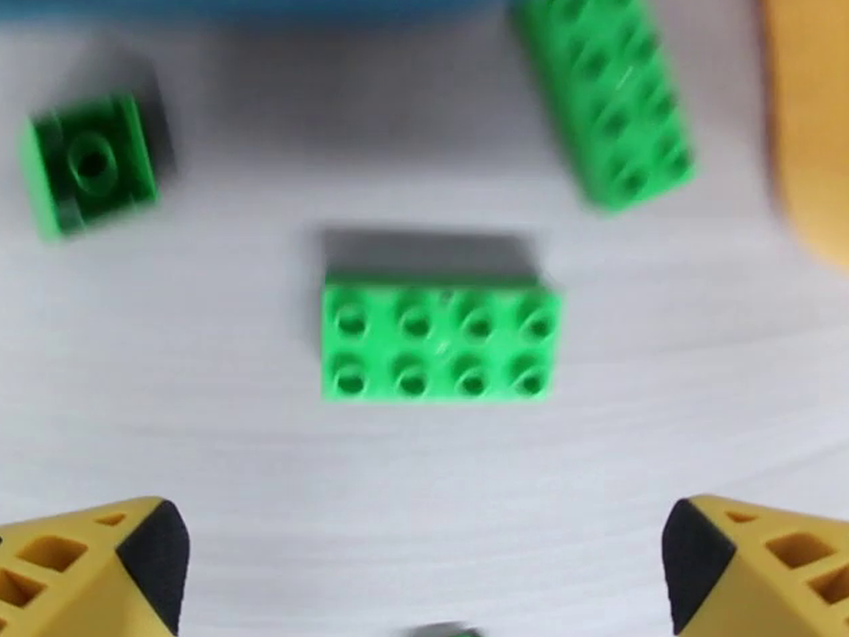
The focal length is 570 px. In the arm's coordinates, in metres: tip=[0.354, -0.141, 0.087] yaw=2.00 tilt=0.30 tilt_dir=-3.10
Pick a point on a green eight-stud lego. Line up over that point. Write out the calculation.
Green eight-stud lego: at (439, 340)
Spot straight below the gripper: (383, 385)
Offset right in the image ~ 0.013 m
Offset up in the image ~ 0.021 m
Image right, in the arm's axes = (cos(yaw), sin(yaw)) = (cos(2.00), sin(2.00)) = (-0.416, 0.909)
Image up, in the arm's axes = (-sin(yaw), cos(yaw)) = (-0.909, -0.416)
Move = offset right * image right + offset up * image up = 0.013 * (-0.416, 0.909) + 0.021 * (-0.909, -0.416) = (-0.024, 0.003) m
New position = tip + move = (0.354, -0.141) + (-0.024, 0.003) = (0.330, -0.138) m
Distance to move = sqrt((-0.024)**2 + 0.003**2) = 0.024 m
Lined up before moving (within 0.02 m)? 0.024 >= 0.02, so no
